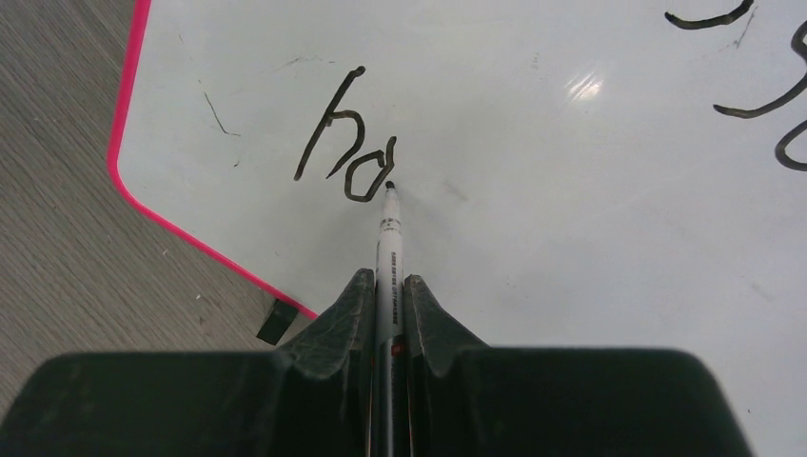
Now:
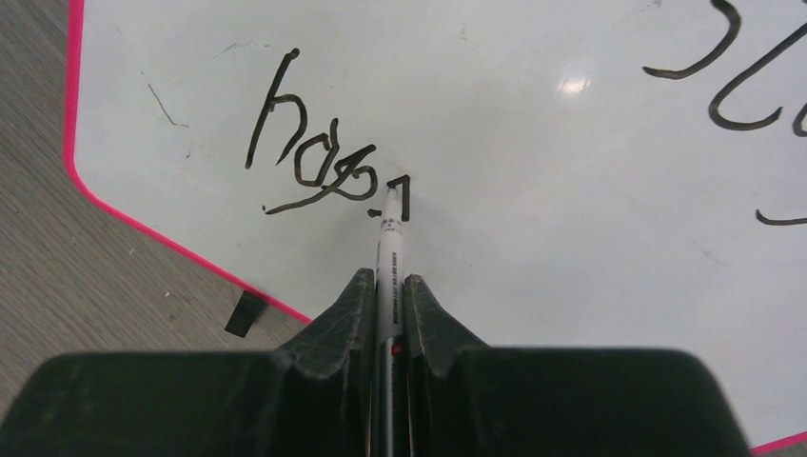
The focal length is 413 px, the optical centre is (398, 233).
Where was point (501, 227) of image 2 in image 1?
[549, 251]
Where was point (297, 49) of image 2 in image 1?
[363, 67]
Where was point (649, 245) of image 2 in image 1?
[697, 277]
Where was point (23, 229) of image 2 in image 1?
[59, 226]
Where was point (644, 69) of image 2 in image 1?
[715, 106]
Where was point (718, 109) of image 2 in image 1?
[785, 149]
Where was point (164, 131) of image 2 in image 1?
[214, 138]
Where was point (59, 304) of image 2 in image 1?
[91, 302]
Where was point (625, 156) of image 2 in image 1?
[683, 190]
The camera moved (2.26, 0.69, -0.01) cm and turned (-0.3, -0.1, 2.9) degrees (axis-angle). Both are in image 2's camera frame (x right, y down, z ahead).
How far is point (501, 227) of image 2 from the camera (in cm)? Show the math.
Match in image 1: (549, 251)
Lens distortion: small
Corrected for the turn = (549, 251) rotated by (0.3, 0.1, -2.9) degrees = (550, 241)
Disparity in x = 550 - 501 = 49 px
Pixels from centre = 550 - 398 = 152 px
Depth = (focal length * move right - pixels from centre * move ahead) / disparity = (413 * 2.26 - 152 * (-0.01)) / 49 = (933.38 - (-1.52)) / 49 = 934.9 / 49 = 19.1 cm
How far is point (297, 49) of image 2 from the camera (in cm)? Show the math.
Match in image 1: (363, 67)
Lens distortion: small
Corrected for the turn = (363, 67) rotated by (0.3, 0.1, -2.9) degrees = (355, 66)
Disparity in x = 355 - 297 = 58 px
Pixels from centre = 355 - 398 = -43 px
Depth = (focal length * move right - pixels from centre * move ahead) / disparity = (413 * 2.26 - (-43) * (-0.01)) / 58 = (933.38 - 0.43) / 58 = 932.95 / 58 = 16.1 cm
